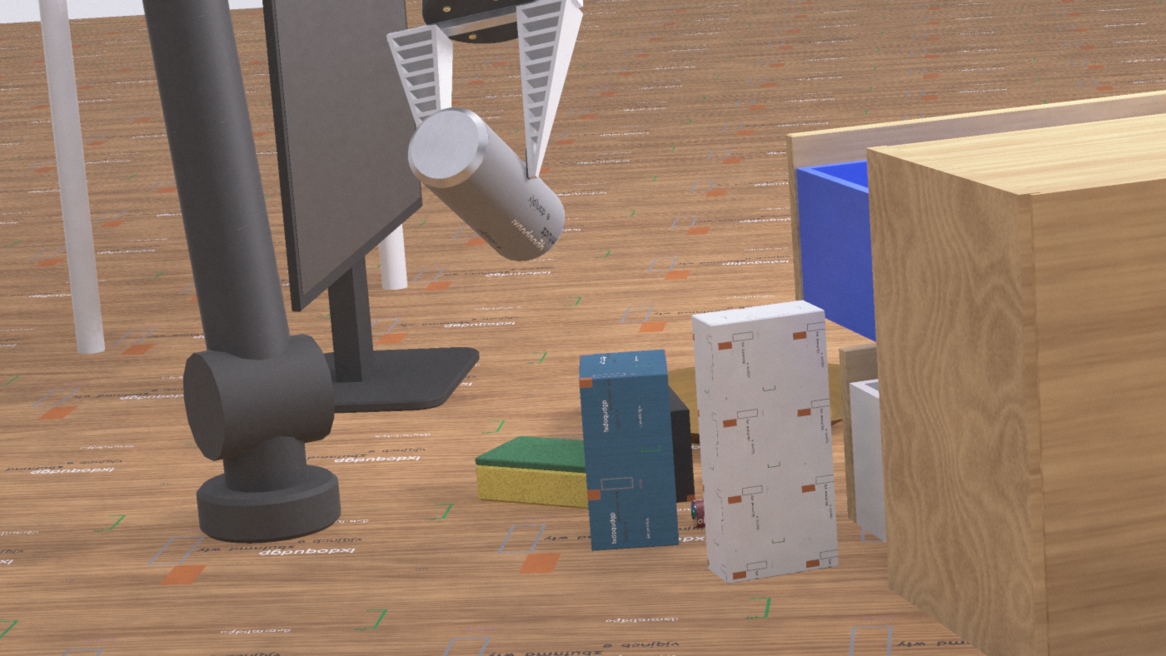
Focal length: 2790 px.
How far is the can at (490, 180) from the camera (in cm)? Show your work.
Physical size: about 5.2 cm
Endpoints: (457, 214), (516, 155)
Size in pixels = sqrt((516 - 457)^2 + (214 - 155)^2) = 83 px
Distance = focal length * physical size / size in pixels = 2790 * 5.2 / 83 = 174.8 cm
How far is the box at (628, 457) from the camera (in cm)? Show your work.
Physical size: about 14.5 cm
Endpoints: (621, 352), (635, 547)
Size in pixels = sqrt((635 - 621)^2 + (547 - 352)^2) = 196 px
Distance = focal length * physical size / size in pixels = 2790 * 14.5 / 196 = 206.4 cm
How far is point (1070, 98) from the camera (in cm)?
420.4
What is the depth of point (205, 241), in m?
2.133
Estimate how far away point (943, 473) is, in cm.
179.0
